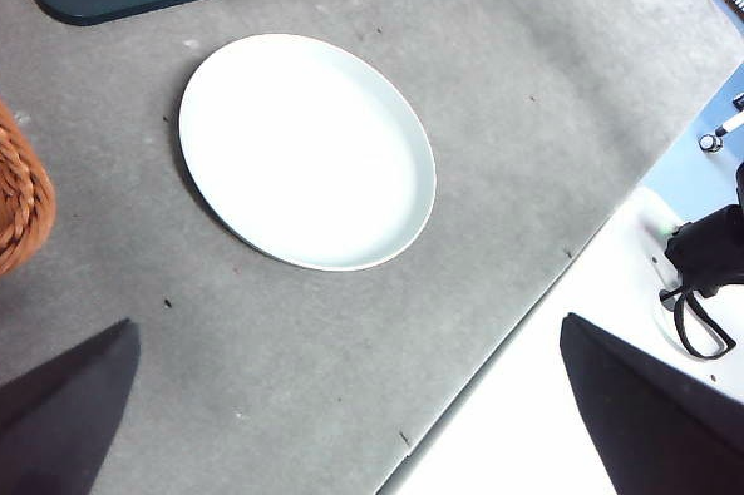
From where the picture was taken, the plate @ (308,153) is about 40.4 cm away.
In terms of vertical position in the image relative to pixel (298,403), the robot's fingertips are further up.
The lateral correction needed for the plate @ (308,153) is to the left.
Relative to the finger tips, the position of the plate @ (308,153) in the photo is higher.
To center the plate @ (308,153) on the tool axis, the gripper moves 3.2 cm left and 4.3 cm down.
